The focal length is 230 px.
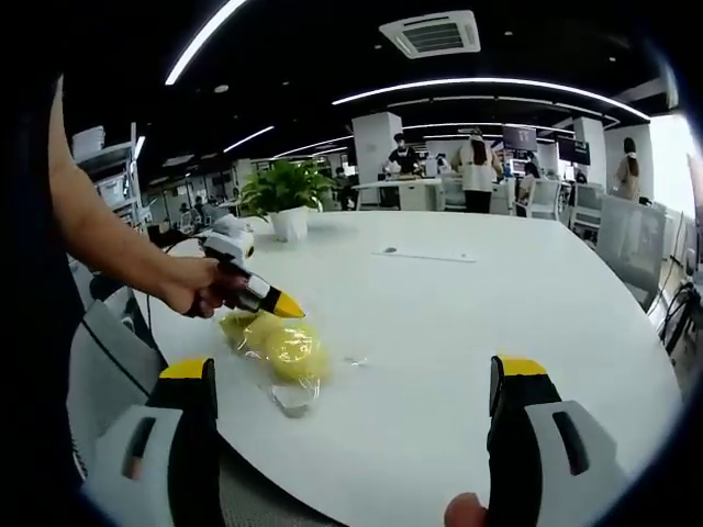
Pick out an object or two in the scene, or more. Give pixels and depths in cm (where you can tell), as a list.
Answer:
- white table [460,318]: 33.4 cm
- crinkled clear plastic bag [288,397]
- potted plant [285,195]

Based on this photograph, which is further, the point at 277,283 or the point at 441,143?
the point at 441,143

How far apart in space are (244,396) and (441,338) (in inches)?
11.04

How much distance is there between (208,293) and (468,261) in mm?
552

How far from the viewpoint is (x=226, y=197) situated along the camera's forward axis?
5.558 m

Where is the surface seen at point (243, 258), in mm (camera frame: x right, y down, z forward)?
(-169, -2, 329)

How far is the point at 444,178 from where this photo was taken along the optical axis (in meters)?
3.063

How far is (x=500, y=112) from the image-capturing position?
13.169ft

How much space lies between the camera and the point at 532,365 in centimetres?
7.8

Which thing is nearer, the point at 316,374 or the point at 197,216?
the point at 316,374

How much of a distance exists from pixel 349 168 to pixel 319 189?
201.82 inches

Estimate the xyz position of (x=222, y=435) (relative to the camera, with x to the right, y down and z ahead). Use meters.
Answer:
(-0.149, 0.200, 0.175)

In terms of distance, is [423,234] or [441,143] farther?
[441,143]

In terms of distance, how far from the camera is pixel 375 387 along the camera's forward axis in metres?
0.243

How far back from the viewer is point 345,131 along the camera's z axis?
523.1 centimetres

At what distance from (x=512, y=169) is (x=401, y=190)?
1.642m

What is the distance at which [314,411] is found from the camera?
0.217 meters

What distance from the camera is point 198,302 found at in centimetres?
28.2
